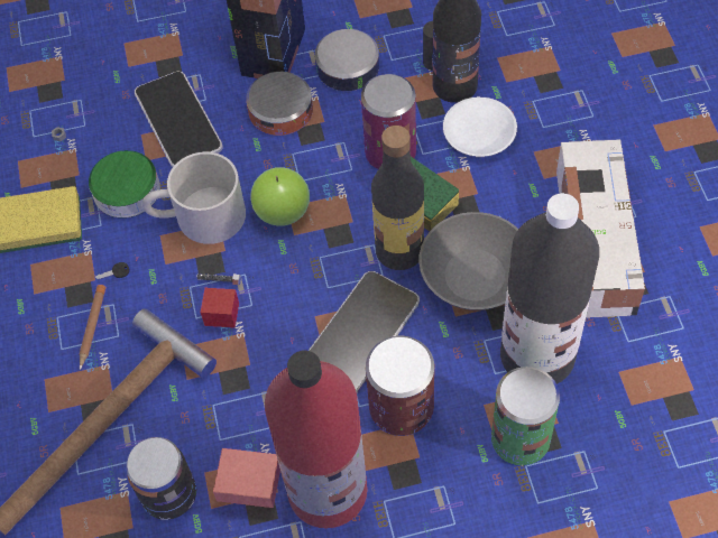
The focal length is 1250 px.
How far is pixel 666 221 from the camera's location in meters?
1.54

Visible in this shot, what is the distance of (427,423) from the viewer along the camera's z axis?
4.623 feet

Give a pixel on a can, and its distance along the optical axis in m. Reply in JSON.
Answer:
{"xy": [347, 59], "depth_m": 1.645}

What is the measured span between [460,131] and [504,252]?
19.5cm

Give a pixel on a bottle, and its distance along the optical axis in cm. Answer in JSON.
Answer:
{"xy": [397, 203], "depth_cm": 139.5}

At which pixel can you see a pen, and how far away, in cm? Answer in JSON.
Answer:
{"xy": [91, 324], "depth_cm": 148.7}

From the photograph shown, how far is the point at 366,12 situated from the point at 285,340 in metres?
0.52

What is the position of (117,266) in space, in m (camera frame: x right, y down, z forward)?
(-0.296, -0.003, 1.535)

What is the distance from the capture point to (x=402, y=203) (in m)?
1.40

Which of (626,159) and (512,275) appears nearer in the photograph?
(512,275)

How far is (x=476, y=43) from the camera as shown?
61.41 inches

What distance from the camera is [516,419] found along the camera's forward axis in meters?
1.28

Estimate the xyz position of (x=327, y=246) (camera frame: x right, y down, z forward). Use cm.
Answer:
(-3.9, -2.8, 154.1)

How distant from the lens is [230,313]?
1.46 metres

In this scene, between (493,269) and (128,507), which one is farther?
(493,269)

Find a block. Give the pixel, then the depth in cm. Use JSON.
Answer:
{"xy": [220, 307], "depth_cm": 146.4}

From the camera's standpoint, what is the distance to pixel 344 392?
1160 mm

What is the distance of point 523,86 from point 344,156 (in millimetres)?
259

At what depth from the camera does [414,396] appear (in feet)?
4.33

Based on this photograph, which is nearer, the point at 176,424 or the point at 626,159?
the point at 176,424
